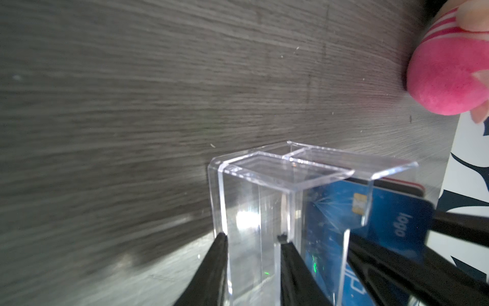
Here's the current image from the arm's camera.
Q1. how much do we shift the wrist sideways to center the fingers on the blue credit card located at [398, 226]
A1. Right 2.9 in.

